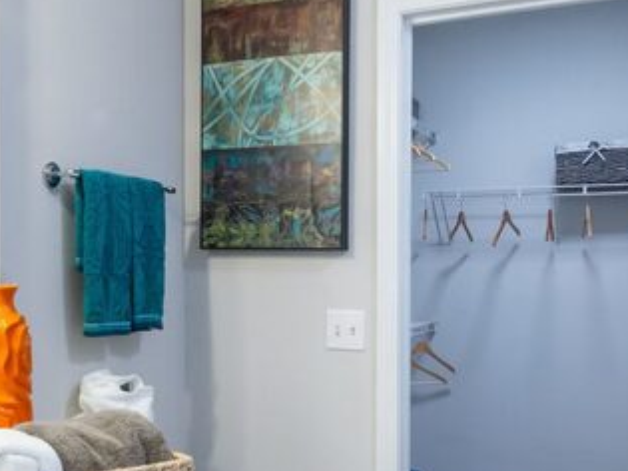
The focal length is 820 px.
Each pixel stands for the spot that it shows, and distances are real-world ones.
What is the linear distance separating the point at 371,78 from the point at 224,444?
1084mm

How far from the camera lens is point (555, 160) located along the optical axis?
13.0ft

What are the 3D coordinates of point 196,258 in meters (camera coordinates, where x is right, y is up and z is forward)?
(-0.34, -0.07, 2.34)

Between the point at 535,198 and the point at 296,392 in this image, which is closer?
the point at 296,392

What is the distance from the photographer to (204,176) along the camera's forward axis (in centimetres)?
230

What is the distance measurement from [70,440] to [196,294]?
1138 millimetres

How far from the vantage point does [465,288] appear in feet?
13.5

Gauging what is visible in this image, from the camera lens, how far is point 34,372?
1737mm

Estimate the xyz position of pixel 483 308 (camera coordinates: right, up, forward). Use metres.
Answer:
(0.81, -0.36, 4.09)

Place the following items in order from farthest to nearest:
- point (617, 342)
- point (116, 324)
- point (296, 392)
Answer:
point (617, 342) > point (296, 392) > point (116, 324)

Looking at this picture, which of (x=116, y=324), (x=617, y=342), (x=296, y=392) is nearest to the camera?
(x=116, y=324)

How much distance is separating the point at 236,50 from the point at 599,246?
2.29m

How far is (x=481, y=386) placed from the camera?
410 cm

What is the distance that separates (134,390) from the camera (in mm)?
1868

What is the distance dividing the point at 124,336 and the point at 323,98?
2.64 ft

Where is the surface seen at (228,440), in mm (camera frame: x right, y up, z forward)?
(-245, -582, 2304)

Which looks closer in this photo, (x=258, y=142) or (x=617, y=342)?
(x=258, y=142)

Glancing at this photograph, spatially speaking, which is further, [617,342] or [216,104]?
[617,342]

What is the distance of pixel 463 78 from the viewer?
4177 millimetres

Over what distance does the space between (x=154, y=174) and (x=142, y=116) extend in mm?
156

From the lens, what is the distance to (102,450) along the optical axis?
1228mm

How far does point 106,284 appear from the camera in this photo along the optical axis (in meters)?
1.85

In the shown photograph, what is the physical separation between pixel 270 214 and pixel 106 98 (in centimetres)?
54
